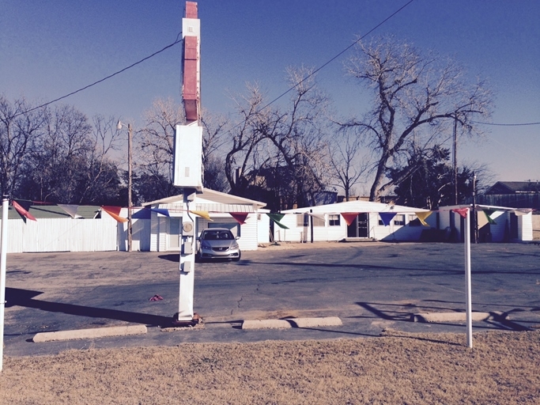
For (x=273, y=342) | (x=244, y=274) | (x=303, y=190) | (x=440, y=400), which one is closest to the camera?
(x=440, y=400)

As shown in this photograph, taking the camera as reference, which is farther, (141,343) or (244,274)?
(244,274)

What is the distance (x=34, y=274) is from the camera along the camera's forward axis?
17.3 metres

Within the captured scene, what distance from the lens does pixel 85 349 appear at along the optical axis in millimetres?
7406

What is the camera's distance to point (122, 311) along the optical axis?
34.3 ft

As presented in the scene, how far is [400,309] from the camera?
10016 mm

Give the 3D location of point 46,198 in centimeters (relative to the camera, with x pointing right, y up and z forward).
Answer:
(-2196, 35, 4338)

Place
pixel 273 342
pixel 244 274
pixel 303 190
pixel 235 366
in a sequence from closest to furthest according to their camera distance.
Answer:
pixel 235 366
pixel 273 342
pixel 244 274
pixel 303 190

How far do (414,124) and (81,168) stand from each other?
110ft

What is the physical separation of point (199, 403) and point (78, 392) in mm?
1597

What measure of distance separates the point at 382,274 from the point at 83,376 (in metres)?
11.8

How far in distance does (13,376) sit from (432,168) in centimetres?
4066

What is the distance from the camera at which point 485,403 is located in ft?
16.4

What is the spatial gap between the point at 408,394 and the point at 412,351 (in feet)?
5.45

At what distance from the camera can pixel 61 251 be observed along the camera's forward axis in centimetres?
2617

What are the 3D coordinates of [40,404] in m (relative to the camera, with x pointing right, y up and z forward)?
(-2.66, -2.34, 5.12)

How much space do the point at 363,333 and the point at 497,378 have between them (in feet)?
8.73

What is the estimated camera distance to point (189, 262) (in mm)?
8680

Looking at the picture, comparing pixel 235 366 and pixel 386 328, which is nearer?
pixel 235 366

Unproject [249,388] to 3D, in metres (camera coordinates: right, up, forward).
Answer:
(-0.26, -2.34, 5.54)

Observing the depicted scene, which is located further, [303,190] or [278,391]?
[303,190]

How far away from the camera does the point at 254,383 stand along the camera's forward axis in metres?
5.72

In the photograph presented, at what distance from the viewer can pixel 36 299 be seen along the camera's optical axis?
12.4 m
